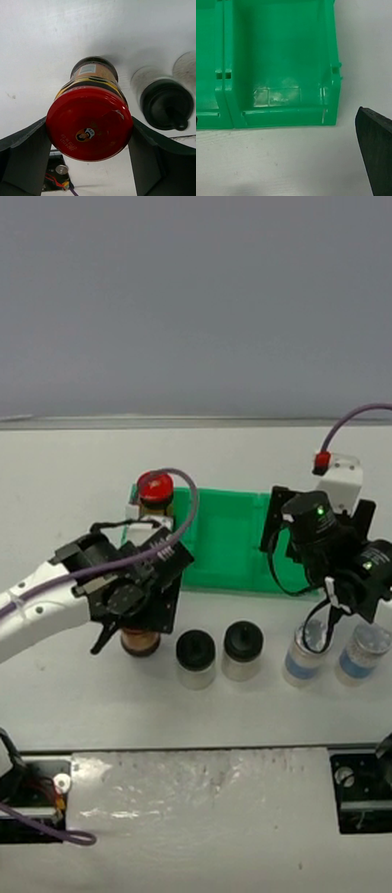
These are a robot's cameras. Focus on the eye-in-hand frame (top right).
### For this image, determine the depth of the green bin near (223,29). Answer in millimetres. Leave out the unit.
283

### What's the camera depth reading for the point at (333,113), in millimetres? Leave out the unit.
311

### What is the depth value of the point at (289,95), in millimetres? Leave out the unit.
353

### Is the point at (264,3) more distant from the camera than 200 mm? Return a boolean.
true

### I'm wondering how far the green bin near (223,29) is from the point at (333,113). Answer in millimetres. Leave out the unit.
154

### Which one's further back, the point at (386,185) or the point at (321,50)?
point at (321,50)

